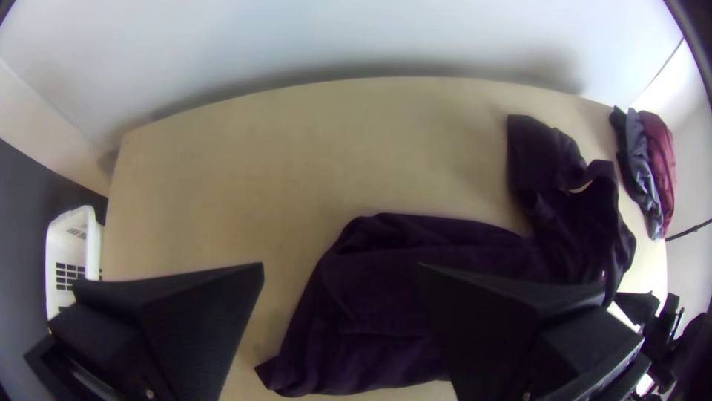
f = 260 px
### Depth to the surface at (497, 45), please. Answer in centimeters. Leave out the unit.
36.9

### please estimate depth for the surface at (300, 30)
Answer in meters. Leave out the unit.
0.354

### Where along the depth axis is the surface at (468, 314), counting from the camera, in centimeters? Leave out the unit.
6.7

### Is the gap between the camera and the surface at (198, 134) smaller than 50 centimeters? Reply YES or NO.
YES

